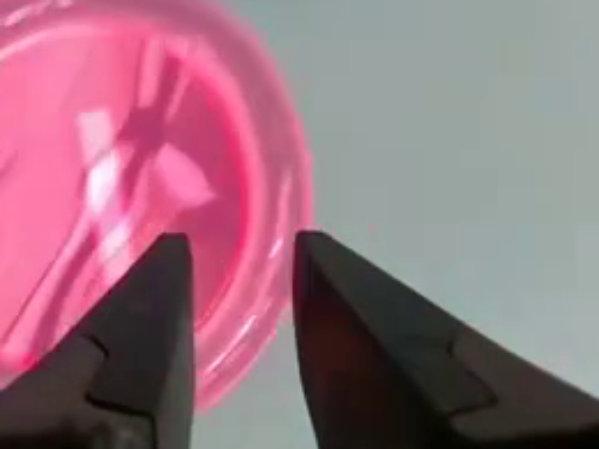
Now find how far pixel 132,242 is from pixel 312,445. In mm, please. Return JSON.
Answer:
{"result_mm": 114}
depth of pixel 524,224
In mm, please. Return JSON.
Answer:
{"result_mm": 389}
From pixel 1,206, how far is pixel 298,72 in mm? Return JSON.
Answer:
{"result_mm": 133}
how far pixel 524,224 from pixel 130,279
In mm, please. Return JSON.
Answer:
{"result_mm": 328}
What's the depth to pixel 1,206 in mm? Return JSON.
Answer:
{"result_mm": 231}
